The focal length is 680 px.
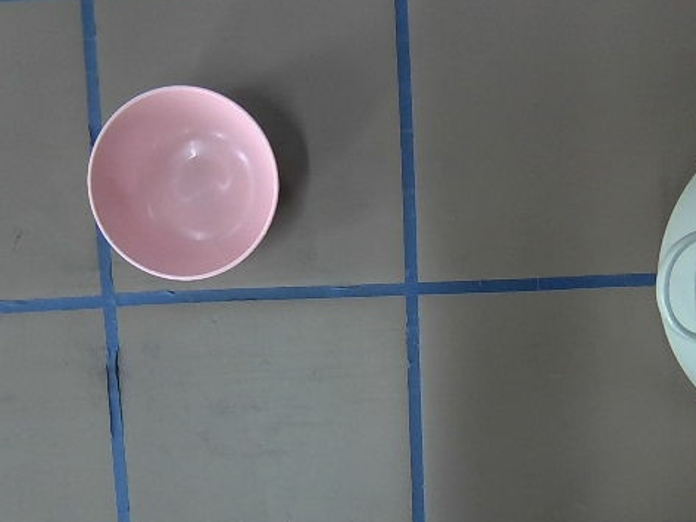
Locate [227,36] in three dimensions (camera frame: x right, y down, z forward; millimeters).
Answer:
(-92, -172, 537)

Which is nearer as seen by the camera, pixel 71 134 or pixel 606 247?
pixel 606 247

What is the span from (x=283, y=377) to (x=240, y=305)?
0.066m

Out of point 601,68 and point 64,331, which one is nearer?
point 601,68

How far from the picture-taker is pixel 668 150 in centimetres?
50.6

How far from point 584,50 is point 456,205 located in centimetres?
15.0

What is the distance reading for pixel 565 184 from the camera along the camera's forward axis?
0.515 m

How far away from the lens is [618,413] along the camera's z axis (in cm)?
51.6

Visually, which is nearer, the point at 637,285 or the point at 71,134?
the point at 637,285

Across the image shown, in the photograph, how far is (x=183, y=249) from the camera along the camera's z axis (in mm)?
527

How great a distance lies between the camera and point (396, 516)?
1.760 feet

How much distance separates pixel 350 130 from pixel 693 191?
0.252 m

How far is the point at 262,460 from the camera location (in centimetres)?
54.6

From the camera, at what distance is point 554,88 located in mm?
514

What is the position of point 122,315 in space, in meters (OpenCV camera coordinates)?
(-0.178, 0.044, 0.553)

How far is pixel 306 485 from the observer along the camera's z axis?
543 mm

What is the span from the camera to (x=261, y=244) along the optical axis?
0.540 metres

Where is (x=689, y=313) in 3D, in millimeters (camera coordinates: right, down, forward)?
(213, 33, 411)

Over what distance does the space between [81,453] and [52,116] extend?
0.883ft

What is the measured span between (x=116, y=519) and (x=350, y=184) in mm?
333

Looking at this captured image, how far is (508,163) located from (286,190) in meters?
0.173
